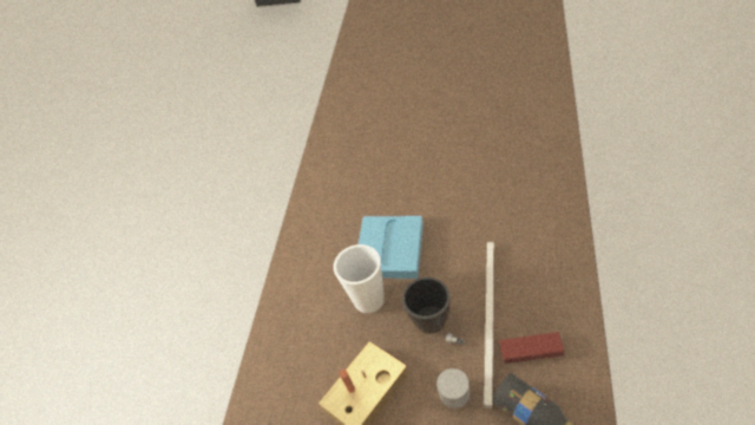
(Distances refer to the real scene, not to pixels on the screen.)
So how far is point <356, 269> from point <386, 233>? approx. 11.3 cm
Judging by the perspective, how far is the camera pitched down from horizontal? approx. 49°
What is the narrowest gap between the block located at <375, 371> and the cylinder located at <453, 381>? approx. 5.2 cm
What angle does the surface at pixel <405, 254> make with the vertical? approx. 90°
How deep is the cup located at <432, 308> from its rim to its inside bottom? approx. 6.4 cm
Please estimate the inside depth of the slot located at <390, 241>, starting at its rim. approx. 0.5 cm
